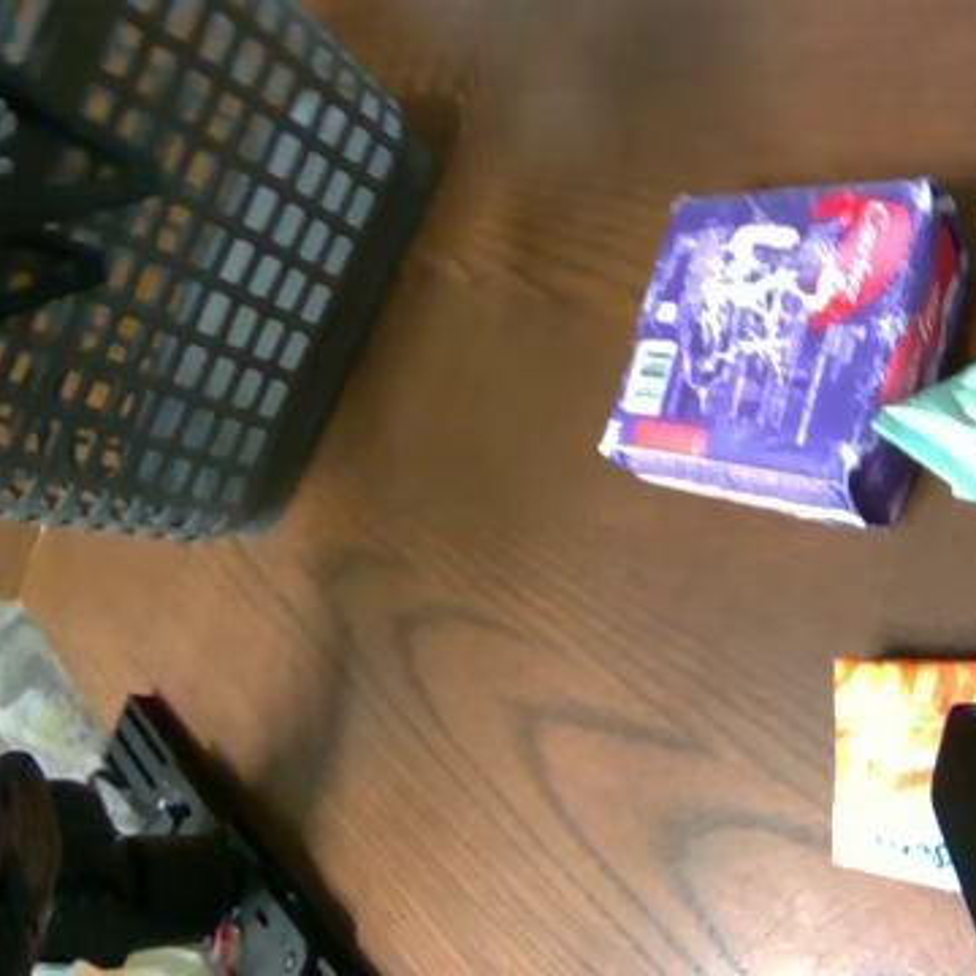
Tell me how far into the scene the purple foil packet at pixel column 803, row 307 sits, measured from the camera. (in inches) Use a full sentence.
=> The range from the camera to the purple foil packet at pixel column 803, row 307 is 13.4 inches.
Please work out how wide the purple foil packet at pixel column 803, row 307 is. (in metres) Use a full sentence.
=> Side to side, the width of the purple foil packet at pixel column 803, row 307 is about 0.125 metres.
